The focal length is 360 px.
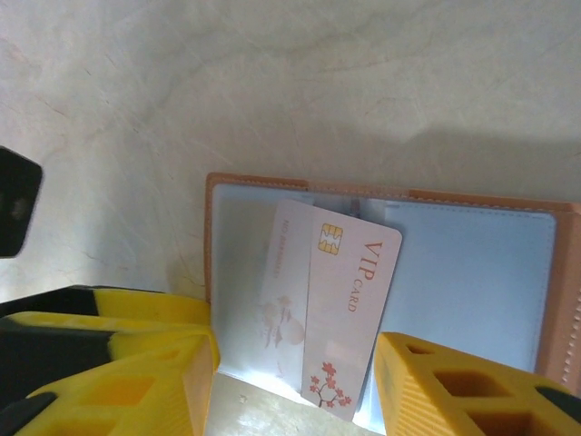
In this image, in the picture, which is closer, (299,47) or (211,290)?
(299,47)

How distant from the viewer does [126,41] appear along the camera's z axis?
0.678ft

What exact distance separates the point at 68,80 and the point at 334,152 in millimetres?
200

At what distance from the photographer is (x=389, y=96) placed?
0.451 ft

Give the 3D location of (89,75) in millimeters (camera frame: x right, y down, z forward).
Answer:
(-127, -92, 227)

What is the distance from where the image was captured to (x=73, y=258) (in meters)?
0.259

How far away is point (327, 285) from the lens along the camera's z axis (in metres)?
0.147

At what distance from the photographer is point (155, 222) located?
211 mm

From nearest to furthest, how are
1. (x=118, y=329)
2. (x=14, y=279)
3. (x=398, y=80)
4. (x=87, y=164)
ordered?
(x=118, y=329)
(x=398, y=80)
(x=87, y=164)
(x=14, y=279)

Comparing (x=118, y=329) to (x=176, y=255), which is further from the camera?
(x=176, y=255)

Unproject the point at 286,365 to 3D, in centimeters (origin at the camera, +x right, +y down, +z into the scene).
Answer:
(0.0, 6.6, 15.9)

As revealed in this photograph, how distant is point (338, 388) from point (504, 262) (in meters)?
0.082

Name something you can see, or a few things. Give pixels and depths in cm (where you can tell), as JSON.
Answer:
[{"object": "clear pocket", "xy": [246, 273]}, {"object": "pink credit card", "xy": [336, 301], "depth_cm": 14.5}]

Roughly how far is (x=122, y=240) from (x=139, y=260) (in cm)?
2.0

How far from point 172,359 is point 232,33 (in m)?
0.151

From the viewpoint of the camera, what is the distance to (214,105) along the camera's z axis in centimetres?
18.0

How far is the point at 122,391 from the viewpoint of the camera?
72 millimetres

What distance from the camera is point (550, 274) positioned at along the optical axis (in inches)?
4.44
